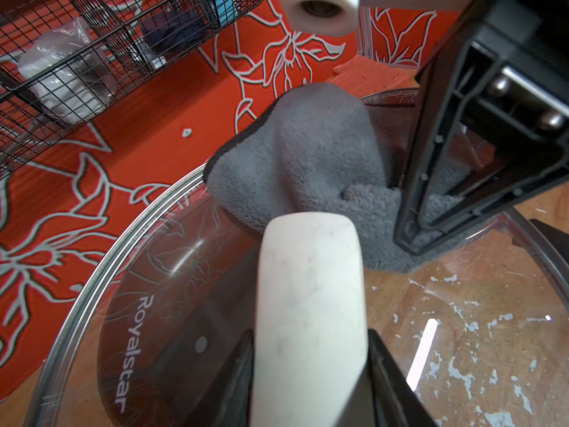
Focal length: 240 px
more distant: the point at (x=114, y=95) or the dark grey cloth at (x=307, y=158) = point at (x=114, y=95)
